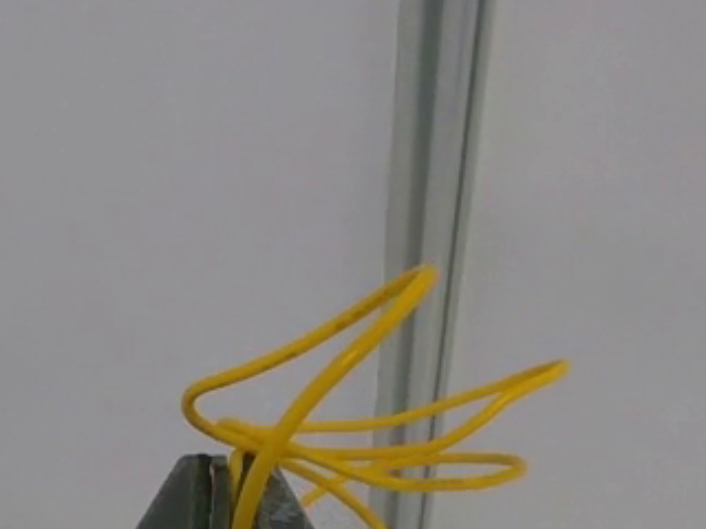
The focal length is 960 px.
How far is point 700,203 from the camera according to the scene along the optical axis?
40.5cm

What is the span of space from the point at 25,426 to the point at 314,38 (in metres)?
0.259

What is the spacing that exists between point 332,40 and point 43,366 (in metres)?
0.223

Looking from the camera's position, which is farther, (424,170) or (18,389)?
(18,389)

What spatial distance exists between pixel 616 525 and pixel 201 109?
292 millimetres

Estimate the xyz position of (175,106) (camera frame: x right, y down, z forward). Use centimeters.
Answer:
(-8.0, -7.1, 42.7)

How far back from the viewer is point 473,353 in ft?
1.595

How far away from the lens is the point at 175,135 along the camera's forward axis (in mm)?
432

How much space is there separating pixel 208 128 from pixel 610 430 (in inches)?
9.41

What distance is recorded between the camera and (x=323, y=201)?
0.451m

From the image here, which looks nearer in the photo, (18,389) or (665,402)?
(665,402)

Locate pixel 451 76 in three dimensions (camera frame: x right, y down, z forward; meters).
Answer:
(0.041, -0.080, 0.423)

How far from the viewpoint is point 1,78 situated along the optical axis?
419 millimetres

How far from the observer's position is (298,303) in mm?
476

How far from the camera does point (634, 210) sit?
0.421 meters

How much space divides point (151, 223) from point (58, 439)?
0.144 m

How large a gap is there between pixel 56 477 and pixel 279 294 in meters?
0.174

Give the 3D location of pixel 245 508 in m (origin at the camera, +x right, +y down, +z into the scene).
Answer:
(-0.013, 0.029, 0.112)

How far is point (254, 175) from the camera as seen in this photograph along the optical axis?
0.442 m

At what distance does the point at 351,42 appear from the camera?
0.416m
